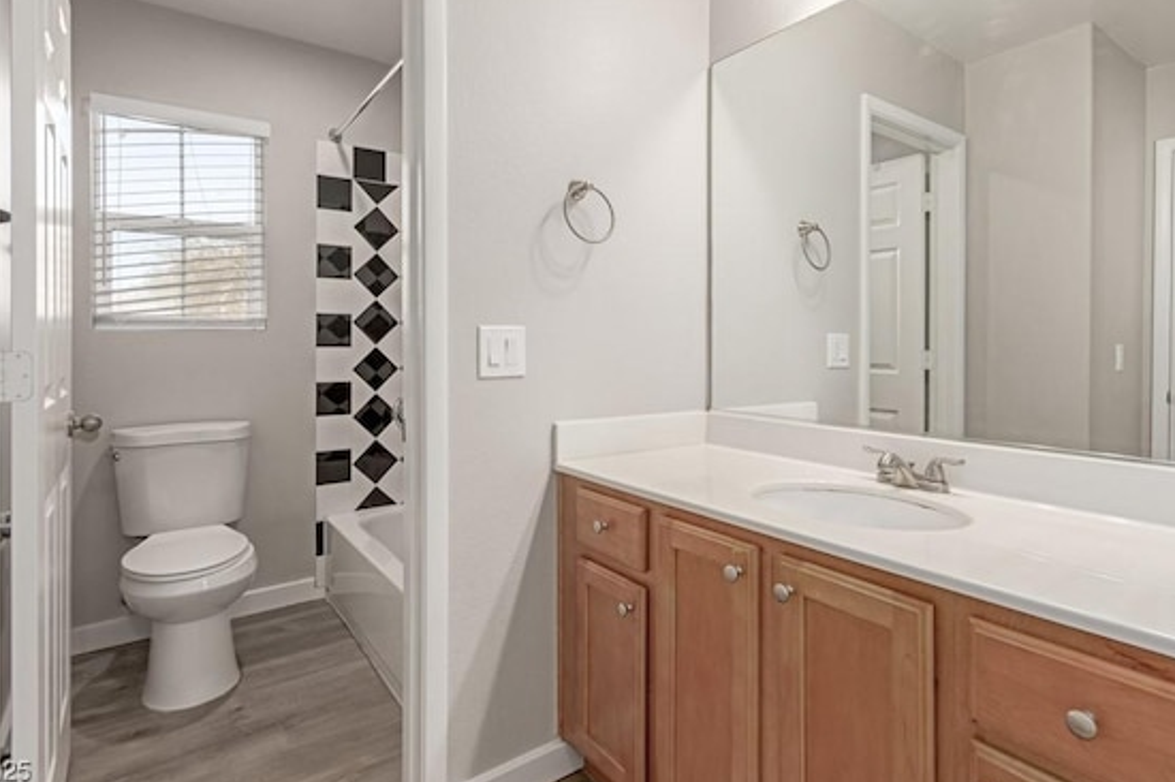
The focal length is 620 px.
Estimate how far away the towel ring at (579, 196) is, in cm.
171.2
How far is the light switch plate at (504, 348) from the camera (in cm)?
158.4
